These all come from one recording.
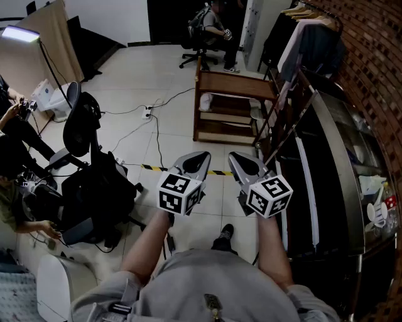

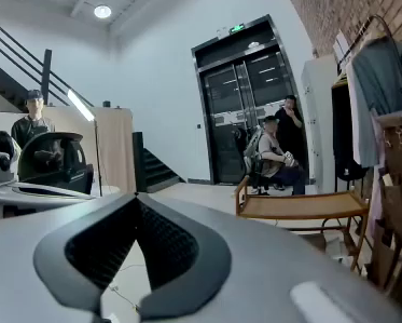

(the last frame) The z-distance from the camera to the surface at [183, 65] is twelve feet.
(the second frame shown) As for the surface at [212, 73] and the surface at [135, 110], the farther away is the surface at [135, 110].
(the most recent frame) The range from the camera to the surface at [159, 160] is fourteen feet.
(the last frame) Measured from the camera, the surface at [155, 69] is thirteen feet away.
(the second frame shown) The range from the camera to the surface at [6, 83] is five feet.
